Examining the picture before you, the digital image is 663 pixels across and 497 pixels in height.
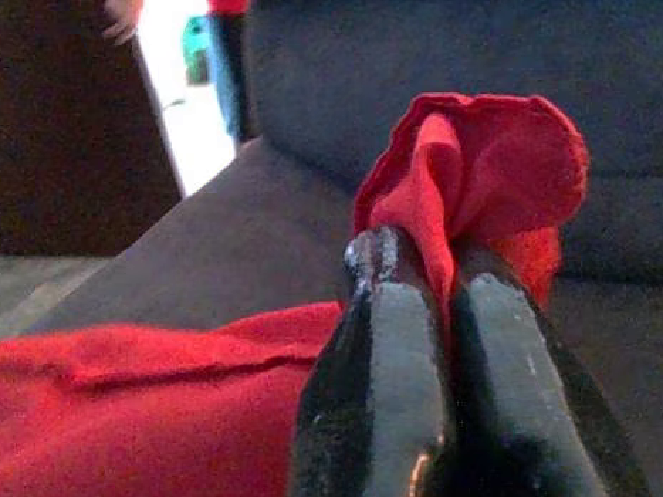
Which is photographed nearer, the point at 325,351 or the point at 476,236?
the point at 325,351

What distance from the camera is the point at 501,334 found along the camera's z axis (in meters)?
0.064

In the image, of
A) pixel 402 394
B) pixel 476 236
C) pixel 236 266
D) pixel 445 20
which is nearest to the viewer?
pixel 402 394

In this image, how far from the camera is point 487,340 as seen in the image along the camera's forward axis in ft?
0.210

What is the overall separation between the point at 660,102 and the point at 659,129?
0.027m

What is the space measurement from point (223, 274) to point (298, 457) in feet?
1.566

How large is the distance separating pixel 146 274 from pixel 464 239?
1.541 ft

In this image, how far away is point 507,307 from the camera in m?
0.067

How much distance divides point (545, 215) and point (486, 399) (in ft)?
0.158

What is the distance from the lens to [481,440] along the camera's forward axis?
0.190ft

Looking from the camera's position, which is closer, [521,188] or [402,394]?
[402,394]

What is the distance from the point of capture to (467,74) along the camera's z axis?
0.617 meters

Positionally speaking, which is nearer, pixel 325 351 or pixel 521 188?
pixel 325 351

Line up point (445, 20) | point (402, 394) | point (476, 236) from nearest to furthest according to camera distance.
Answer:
point (402, 394), point (476, 236), point (445, 20)

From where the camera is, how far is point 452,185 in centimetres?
9.4

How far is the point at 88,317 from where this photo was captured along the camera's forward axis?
1.582 ft

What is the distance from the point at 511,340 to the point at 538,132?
4.5cm

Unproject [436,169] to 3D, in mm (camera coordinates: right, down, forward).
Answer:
(17, -13, 94)

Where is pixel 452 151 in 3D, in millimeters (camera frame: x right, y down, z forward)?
(20, -16, 92)

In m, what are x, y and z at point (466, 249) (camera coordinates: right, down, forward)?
(0.021, 0.000, 0.088)

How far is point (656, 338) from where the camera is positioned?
0.526 meters

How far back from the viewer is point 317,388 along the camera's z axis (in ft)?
0.200
